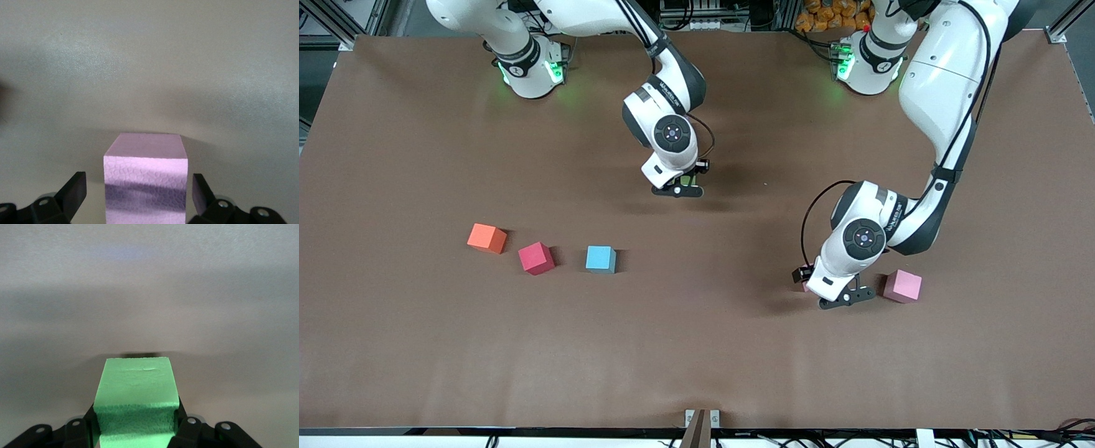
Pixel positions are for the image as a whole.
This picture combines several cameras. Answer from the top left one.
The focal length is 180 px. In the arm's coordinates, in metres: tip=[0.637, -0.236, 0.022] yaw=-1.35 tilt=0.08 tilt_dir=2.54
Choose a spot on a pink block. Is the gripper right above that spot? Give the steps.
Pink block: pixel (144, 179)
Where the gripper would land: (139, 182)
Gap right in the picture ≈ 0.009 m
Gap up in the picture ≈ 0.021 m
Picture right, in the arm's axes = (cos(yaw), sin(yaw)) = (cos(-1.35), sin(-1.35)) = (0.219, -0.976)
Picture up, in the arm's axes = (-sin(yaw), cos(yaw)) = (0.976, 0.219)
Move = gap right × picture right + gap up × picture up = 0.009 × (0.219, -0.976) + 0.021 × (0.976, 0.219) = (0.022, -0.004) m
Goal = tip + move = (0.637, -0.236) + (0.022, -0.004) = (0.659, -0.240) m
Length of the move = √(0.022² + (-0.004)²) = 0.022 m
Lined up (within 0.02 m)? 0.022 ≥ 0.02, so no
